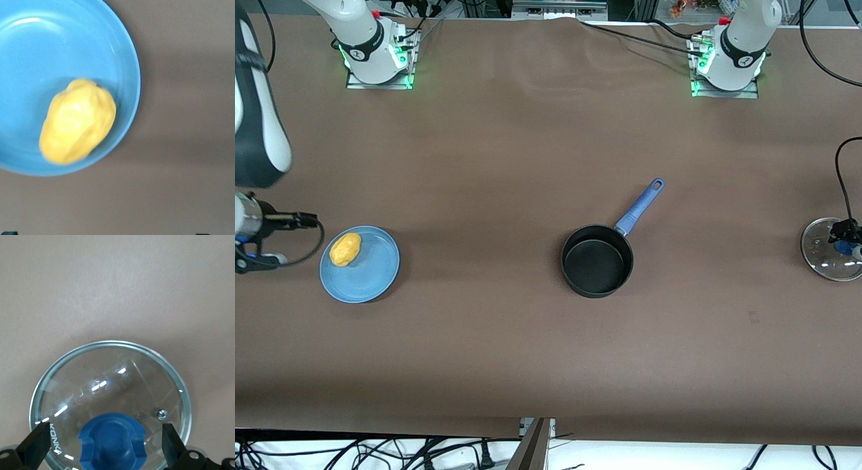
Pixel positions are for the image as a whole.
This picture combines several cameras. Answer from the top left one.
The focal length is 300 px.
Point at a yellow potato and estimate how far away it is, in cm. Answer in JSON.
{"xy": [77, 121], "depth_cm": 27.4}
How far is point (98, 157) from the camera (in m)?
0.321
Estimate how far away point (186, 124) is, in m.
0.338
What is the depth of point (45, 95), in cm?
31.2
